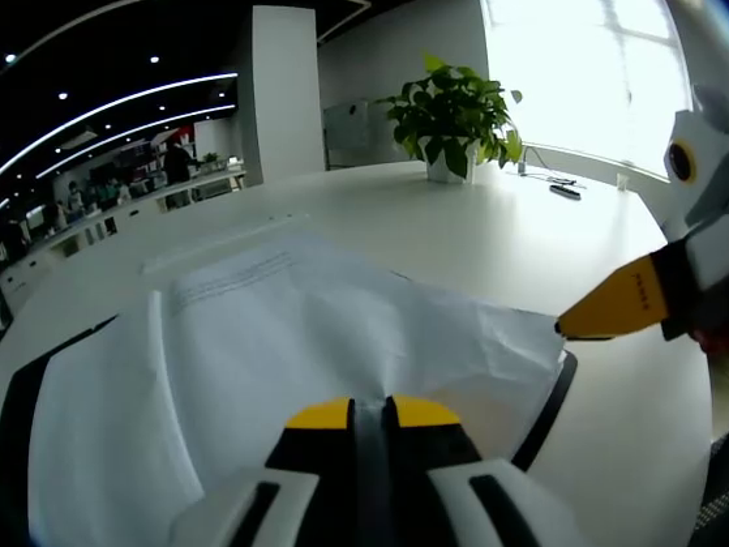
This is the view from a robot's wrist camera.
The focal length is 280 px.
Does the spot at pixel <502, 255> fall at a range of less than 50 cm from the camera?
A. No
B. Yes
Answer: B. Yes
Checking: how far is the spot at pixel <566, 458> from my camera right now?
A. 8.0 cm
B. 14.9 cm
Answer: A. 8.0 cm
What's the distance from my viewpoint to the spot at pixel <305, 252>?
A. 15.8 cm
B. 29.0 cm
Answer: B. 29.0 cm
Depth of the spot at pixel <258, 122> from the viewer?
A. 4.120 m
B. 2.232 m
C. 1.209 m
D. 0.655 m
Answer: B. 2.232 m
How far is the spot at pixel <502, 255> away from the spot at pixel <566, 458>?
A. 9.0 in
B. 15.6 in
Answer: A. 9.0 in
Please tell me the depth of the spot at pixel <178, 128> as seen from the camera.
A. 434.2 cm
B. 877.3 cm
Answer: A. 434.2 cm
